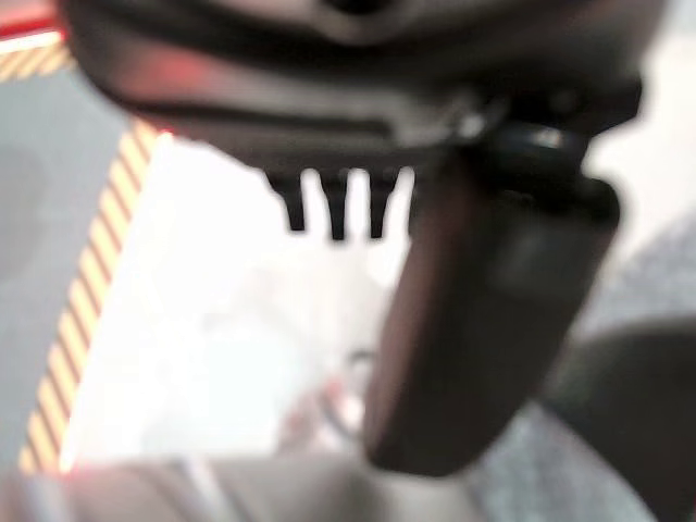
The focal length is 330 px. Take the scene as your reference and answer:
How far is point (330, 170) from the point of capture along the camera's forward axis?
82 mm

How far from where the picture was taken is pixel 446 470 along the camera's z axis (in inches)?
3.17

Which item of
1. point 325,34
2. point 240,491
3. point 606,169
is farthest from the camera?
point 606,169

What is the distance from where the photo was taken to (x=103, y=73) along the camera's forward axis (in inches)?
1.66

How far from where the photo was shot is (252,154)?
6.8 centimetres

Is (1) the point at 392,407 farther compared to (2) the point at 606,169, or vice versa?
(2) the point at 606,169

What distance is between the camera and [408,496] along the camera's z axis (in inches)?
5.94

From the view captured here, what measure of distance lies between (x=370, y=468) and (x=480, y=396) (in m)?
0.042

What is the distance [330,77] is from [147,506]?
11.9 cm

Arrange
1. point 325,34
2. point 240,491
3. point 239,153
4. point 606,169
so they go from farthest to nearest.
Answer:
point 606,169
point 240,491
point 239,153
point 325,34

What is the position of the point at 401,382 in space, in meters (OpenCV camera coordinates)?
(0.008, 0.024, 0.072)

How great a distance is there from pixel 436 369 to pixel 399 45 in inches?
2.14

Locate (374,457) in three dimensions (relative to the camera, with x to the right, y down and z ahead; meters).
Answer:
(0.003, 0.047, 0.085)

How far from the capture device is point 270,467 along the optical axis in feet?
0.405

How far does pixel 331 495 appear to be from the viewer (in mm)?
126

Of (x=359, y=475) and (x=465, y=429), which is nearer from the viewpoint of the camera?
(x=465, y=429)

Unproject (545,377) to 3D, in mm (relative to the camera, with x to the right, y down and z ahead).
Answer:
(34, 19, 62)

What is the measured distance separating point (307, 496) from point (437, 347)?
0.095 meters

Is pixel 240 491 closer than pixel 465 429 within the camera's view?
No

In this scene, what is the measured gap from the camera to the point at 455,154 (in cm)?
5.7

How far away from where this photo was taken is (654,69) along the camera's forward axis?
0.514 metres

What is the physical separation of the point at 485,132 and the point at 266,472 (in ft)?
0.424
